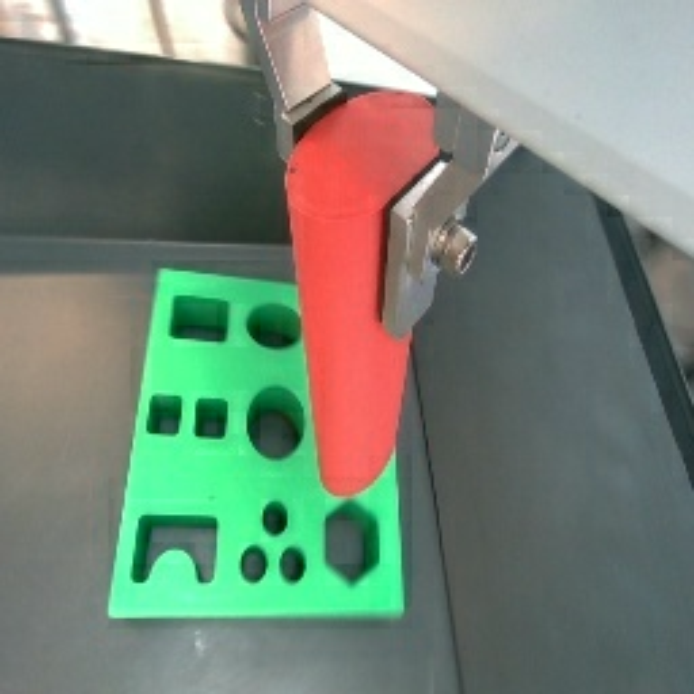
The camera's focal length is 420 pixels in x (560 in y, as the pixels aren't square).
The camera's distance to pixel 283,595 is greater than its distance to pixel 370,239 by 21.4cm.
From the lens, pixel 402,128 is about 13.0cm away.
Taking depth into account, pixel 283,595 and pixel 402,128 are 29.3cm apart.
